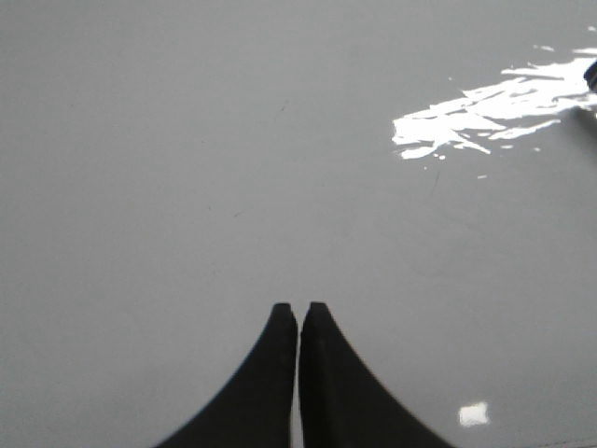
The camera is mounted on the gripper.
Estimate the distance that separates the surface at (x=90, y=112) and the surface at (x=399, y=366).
In the real scene, the surface at (x=90, y=112) and the surface at (x=399, y=366) are separated by 256 mm, point to point.

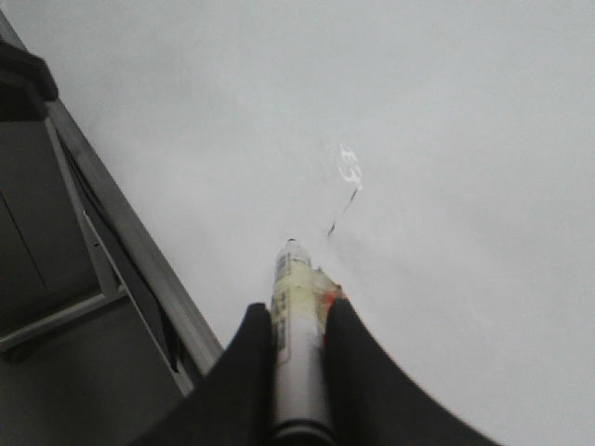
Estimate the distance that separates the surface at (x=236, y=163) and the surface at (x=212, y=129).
In the real scene, the surface at (x=236, y=163) and the surface at (x=212, y=129) are separated by 38 mm, point to point.

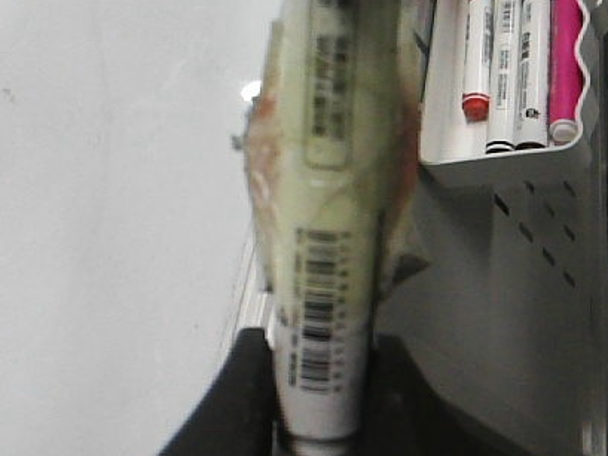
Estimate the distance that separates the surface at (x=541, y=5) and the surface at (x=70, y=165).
In the real scene, the surface at (x=541, y=5) and the surface at (x=70, y=165) are separated by 293 mm, point to point.

